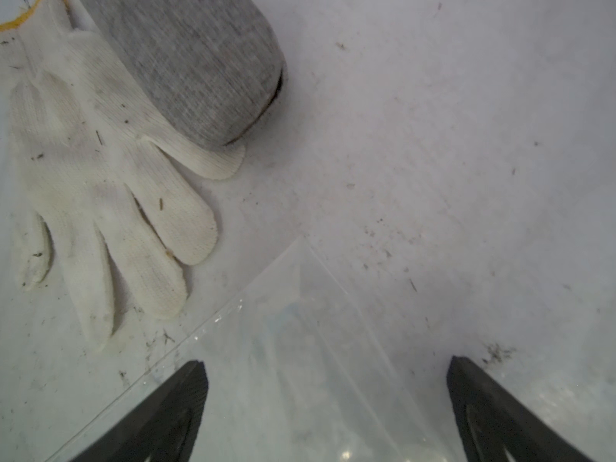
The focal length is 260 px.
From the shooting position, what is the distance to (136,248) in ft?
0.471

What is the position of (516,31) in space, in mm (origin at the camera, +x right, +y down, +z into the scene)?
(83, -75, 96)

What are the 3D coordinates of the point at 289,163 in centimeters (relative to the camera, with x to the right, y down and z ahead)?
(-0.9, -3.0, 12.4)

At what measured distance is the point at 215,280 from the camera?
0.133 m

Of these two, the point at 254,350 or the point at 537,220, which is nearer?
the point at 537,220

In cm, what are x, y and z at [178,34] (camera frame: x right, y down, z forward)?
(-5.1, -7.3, 10.4)

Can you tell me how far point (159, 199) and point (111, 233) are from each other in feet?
0.116

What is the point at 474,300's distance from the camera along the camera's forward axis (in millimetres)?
96

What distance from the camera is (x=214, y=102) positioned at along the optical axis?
0.341 feet

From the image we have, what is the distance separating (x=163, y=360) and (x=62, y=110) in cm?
14.3

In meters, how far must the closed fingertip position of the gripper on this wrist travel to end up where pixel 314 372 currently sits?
0.021

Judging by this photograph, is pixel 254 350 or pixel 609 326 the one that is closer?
pixel 609 326

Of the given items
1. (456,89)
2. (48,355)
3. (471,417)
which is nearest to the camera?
(471,417)

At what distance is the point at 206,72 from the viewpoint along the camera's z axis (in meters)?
0.103

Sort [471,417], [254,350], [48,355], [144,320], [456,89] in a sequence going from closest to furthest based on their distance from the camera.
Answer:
[471,417], [456,89], [254,350], [144,320], [48,355]

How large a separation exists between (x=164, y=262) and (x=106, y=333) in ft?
0.150

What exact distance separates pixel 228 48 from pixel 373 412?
0.146 meters

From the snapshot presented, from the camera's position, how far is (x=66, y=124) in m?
0.155

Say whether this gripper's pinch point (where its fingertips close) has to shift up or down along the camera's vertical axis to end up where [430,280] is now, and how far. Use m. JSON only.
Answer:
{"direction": "up", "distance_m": 0.030}

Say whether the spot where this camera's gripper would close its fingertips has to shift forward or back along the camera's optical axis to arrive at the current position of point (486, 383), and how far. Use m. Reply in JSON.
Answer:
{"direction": "back", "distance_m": 0.021}

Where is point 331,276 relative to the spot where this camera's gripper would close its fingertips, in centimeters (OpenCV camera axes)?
(0.6, -2.9, 1.8)

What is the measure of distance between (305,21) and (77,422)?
23.5cm

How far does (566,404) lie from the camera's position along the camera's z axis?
85mm

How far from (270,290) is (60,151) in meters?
0.145

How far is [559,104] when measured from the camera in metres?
0.090

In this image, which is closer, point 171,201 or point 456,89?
point 456,89

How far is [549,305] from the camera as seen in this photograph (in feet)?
0.289
